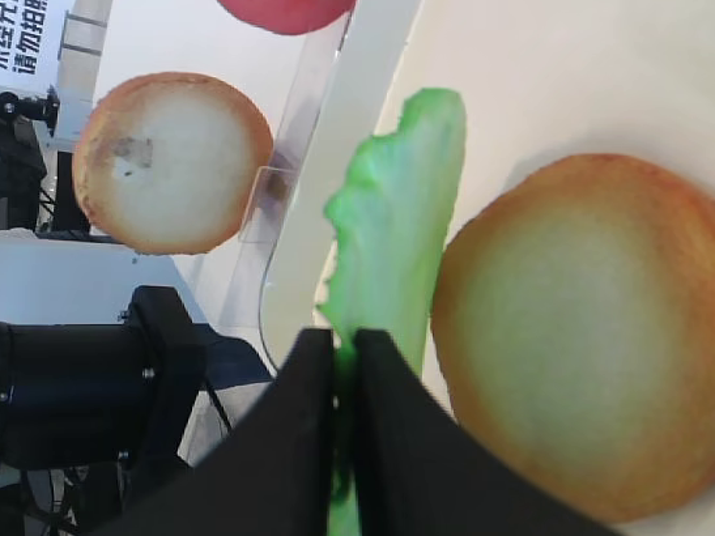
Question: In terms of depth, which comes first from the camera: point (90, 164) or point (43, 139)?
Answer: Point (90, 164).

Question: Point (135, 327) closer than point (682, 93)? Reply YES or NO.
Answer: NO.

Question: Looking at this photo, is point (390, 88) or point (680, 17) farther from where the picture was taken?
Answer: Point (390, 88).

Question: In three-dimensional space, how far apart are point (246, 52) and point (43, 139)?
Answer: Roughly 902 millimeters.

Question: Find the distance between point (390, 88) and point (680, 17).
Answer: Roughly 123 millimeters.

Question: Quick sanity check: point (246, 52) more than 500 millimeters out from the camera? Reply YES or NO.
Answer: NO.

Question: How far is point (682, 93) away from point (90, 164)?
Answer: Roughly 236 millimeters.

